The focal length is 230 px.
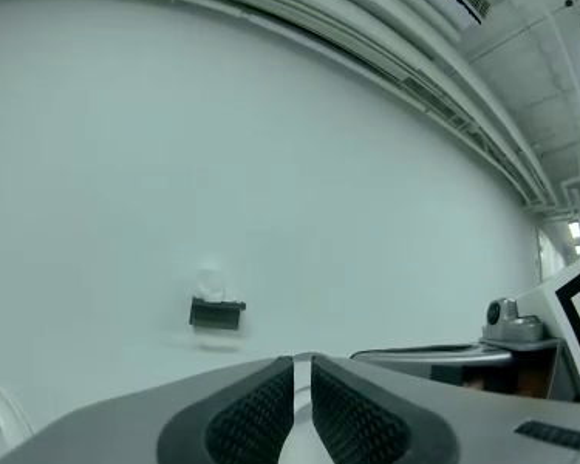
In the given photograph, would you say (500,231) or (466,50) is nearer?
(466,50)

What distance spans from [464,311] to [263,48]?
2.18 meters

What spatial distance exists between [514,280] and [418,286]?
1986 mm

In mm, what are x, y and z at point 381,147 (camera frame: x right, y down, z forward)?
(547, -513, 1311)

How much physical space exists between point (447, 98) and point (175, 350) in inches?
88.76

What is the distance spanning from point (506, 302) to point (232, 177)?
2.954ft

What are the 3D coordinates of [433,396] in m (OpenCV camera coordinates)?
(0.049, 0.057, 0.062)

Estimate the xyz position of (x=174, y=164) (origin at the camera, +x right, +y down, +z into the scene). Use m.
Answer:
(-0.433, -0.253, 0.811)

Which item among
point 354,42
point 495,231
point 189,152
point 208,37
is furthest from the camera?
point 495,231

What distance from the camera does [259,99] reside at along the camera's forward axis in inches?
40.04

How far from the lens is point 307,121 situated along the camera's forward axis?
1110 mm

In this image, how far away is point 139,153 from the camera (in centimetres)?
76.2

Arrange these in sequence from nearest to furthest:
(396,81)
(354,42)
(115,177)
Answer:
(115,177), (354,42), (396,81)

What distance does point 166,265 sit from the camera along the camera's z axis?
74.3 centimetres

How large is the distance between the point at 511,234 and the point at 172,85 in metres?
3.43

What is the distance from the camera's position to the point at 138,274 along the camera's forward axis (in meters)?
0.70

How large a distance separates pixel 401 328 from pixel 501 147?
6.346ft

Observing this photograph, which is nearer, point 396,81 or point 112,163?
point 112,163

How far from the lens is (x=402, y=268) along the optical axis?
120.4 cm

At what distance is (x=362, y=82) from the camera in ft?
4.54

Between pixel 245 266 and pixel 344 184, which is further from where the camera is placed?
pixel 344 184

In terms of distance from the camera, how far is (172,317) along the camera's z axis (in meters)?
0.72

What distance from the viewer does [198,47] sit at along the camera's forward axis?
3.068ft
